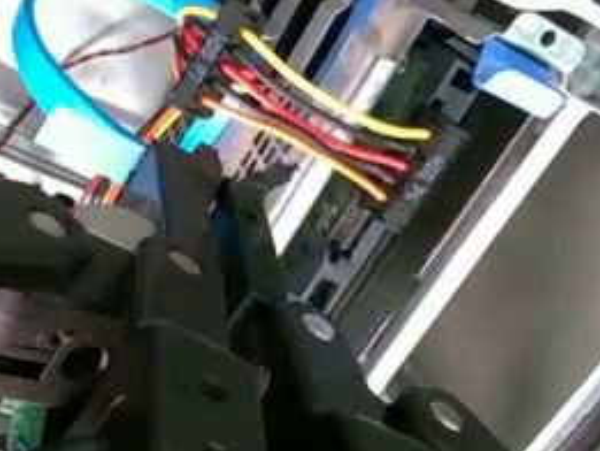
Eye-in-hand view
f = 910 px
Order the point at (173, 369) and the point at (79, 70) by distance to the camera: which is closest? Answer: the point at (173, 369)
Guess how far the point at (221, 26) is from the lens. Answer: 18.1 cm
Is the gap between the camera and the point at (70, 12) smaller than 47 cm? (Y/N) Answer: Y
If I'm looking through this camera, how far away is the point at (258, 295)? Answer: 13.0 cm
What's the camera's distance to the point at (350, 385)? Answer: 11.9 cm
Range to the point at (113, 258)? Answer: 11.8 cm
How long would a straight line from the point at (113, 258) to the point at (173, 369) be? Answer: 3.1 cm
